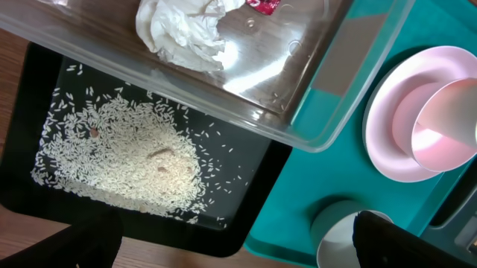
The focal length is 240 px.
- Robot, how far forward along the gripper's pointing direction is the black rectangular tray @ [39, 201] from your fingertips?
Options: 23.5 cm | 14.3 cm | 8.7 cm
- 14.3 cm
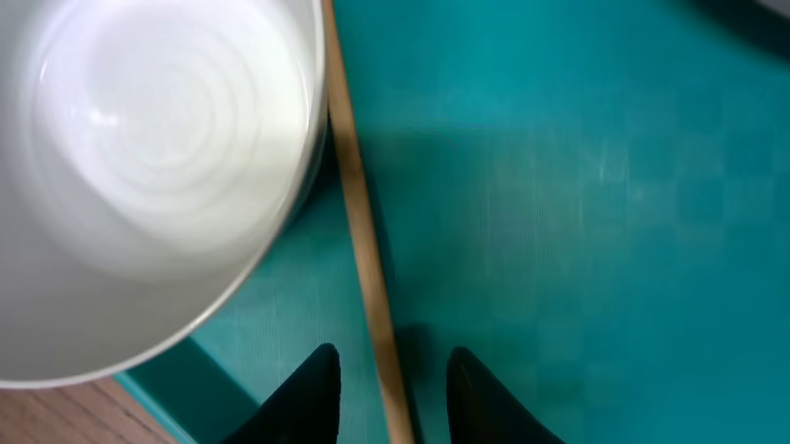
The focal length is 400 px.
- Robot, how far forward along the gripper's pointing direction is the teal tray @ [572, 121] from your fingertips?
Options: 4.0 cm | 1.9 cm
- 4.0 cm
